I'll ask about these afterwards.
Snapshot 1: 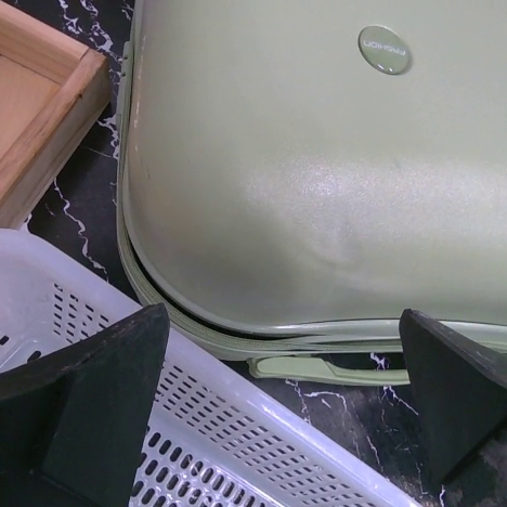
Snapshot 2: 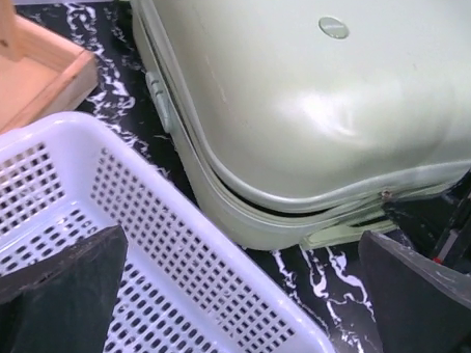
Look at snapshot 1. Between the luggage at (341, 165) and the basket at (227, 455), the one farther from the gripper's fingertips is the basket.
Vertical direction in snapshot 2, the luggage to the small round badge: up.
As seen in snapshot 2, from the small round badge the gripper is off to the left.
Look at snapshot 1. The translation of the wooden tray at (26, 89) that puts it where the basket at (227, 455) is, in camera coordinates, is 17.8 centimetres right, 28.8 centimetres down and 4.9 centimetres back.
